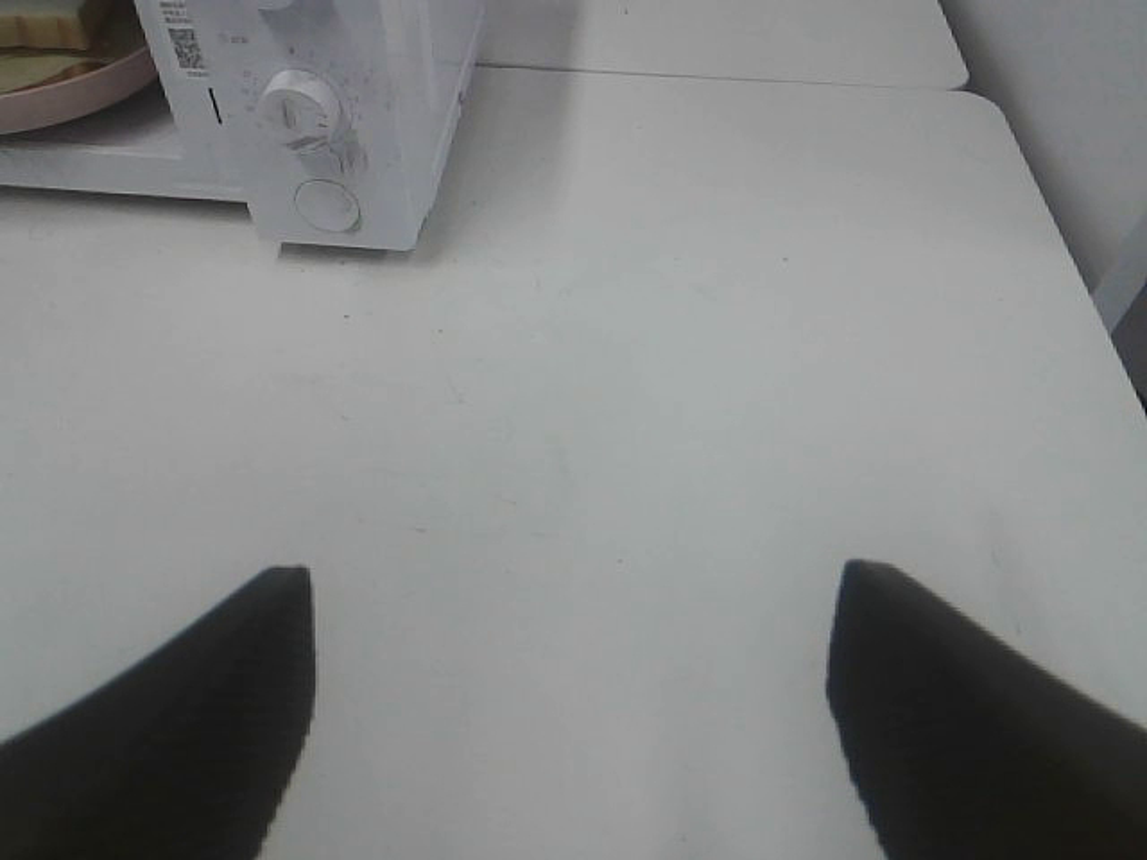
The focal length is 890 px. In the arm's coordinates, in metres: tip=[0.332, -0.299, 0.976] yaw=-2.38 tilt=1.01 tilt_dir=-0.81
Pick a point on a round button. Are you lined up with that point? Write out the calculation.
Round button: at (328, 206)
Going straight down, the gripper lands: below the image
Offset right in the image ≈ -0.127 m
Offset up in the image ≈ 0.345 m
Image right, in the arm's axes = (cos(yaw), sin(yaw)) = (cos(-2.38), sin(-2.38)) = (-0.724, -0.690)
Image up, in the arm's axes = (-sin(yaw), cos(yaw)) = (0.690, -0.724)
Move = offset right × image right + offset up × image up = -0.127 × (-0.724, -0.690) + 0.345 × (0.690, -0.724) = (0.330, -0.162) m
Target = tip + move = (0.332, -0.299) + (0.330, -0.162) = (0.662, -0.461) m
Length of the move = √(0.330² + (-0.162)²) = 0.368 m
Lined up (within 0.02 m)? 0.368 ≥ 0.02, so no
